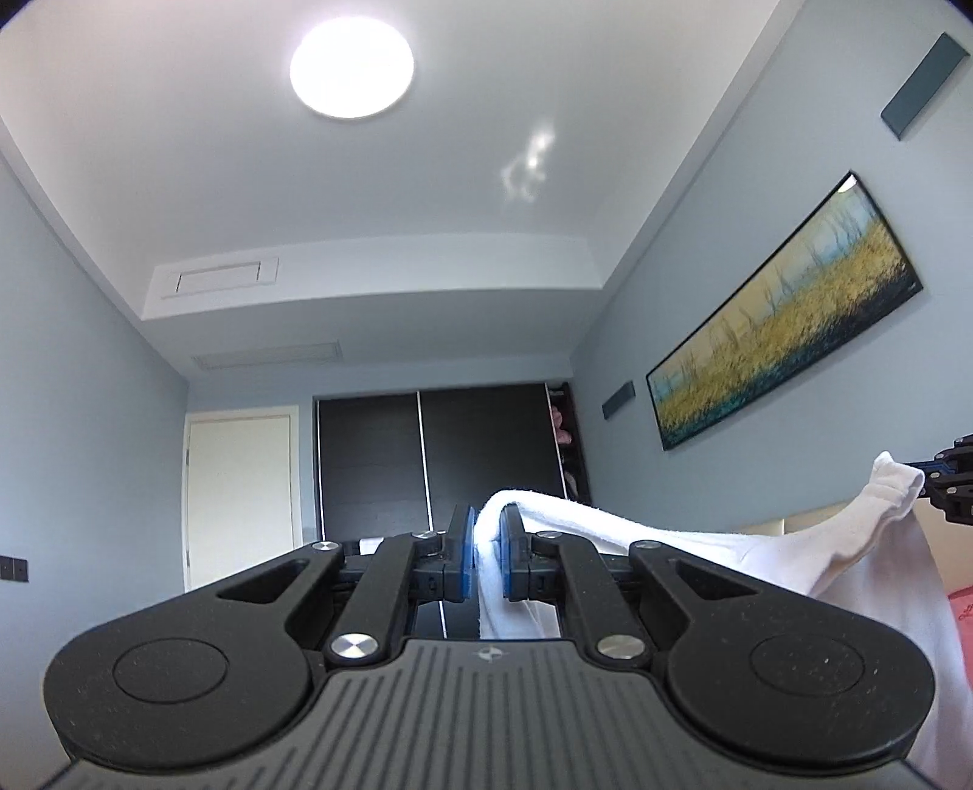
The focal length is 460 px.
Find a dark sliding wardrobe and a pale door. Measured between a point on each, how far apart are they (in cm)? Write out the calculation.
Dark sliding wardrobe: pixel (438, 461), depth ≈ 295.6 cm
Pale door: pixel (242, 493), depth ≈ 262.0 cm
Offset in the image plane ≈ 129.0 cm
Depth offset = 295.6 − 262.0 = 33.6 cm
Total distance = √(offset in the image plane² + depth offset²) = √(129.0² + 33.6²) = 133.3 cm
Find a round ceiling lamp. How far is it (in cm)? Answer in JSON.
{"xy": [351, 66], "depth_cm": 126.3}
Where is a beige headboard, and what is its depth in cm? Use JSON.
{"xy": [809, 517], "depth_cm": 113.7}
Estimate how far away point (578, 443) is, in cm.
319.5
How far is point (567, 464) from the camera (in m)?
3.125
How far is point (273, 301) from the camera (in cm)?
211.6
